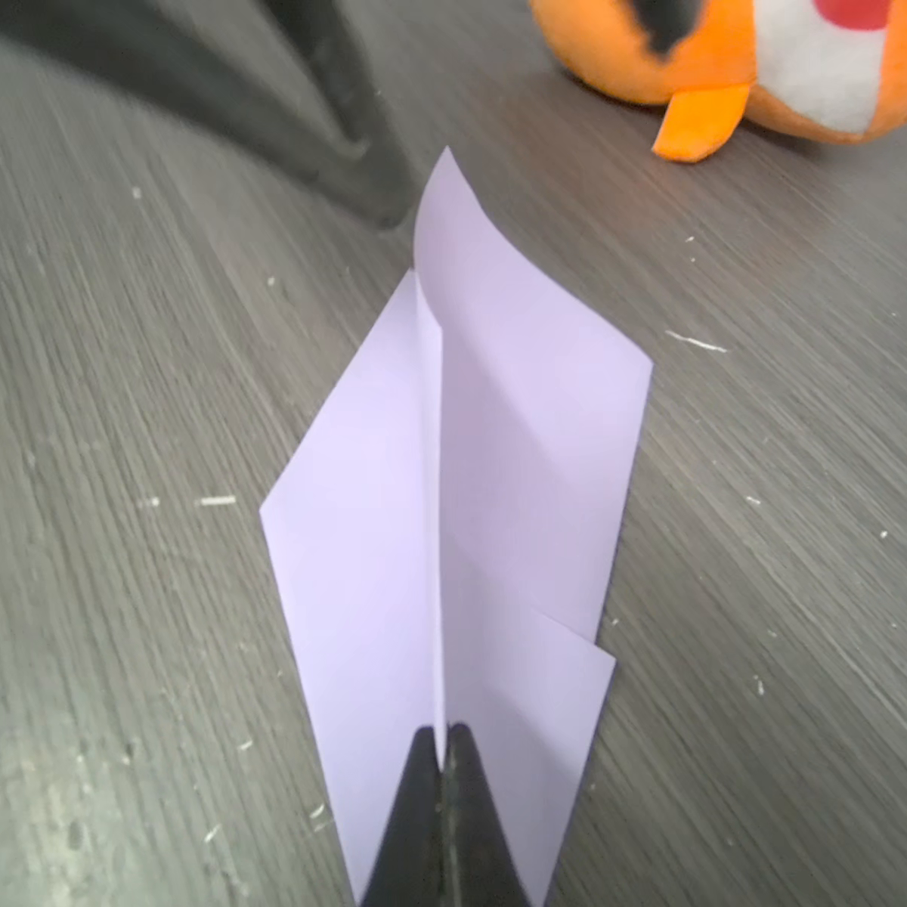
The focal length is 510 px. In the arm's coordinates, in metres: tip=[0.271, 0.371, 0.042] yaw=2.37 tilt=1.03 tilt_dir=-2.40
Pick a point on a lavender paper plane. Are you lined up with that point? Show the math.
Lavender paper plane: at (484, 647)
Where the gripper would land, going straight down: (434, 759)
Error right in the picture ≈ 0.013 m
Error up in the picture ≈ 0.024 m
Picture right, in the arm's axes = (cos(yaw), sin(yaw)) = (cos(2.37), sin(2.37)) = (-0.717, 0.697)
Picture up, in the arm's axes = (-sin(yaw), cos(yaw)) = (-0.697, -0.717)
Move = error right · picture right + error up · picture up = 0.013 · (-0.717, 0.697) + 0.024 · (-0.697, -0.717) = (-0.026, -0.008) m
Goal = tip + move = (0.271, 0.371) + (-0.026, -0.008) = (0.245, 0.363) m
Length of the move = √((-0.026)² + (-0.008)²) = 0.027 m
Lined up (within 0.02 m)? 0.027 ≥ 0.02, so no
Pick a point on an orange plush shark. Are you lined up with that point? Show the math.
Orange plush shark: at (827, 70)
Where the gripper would land, going straight down: (434, 759)
Error right in the picture ≈ 0.165 m
Error up in the picture ≈ 0.239 m
Picture right, in the arm's axes = (cos(yaw), sin(yaw)) = (cos(2.37), sin(2.37)) = (-0.717, 0.697)
Picture up, in the arm's axes = (-sin(yaw), cos(yaw)) = (-0.697, -0.717)
Move = error right · picture right + error up · picture up = 0.165 · (-0.717, 0.697) + 0.239 · (-0.697, -0.717) = (-0.285, -0.056) m
Goal = tip + move = (0.271, 0.371) + (-0.285, -0.056) = (-0.014, 0.315) m
Length of the move = √((-0.285)² + (-0.056)²) = 0.290 m
Lined up (within 0.02 m)? 0.290 ≥ 0.02, so no
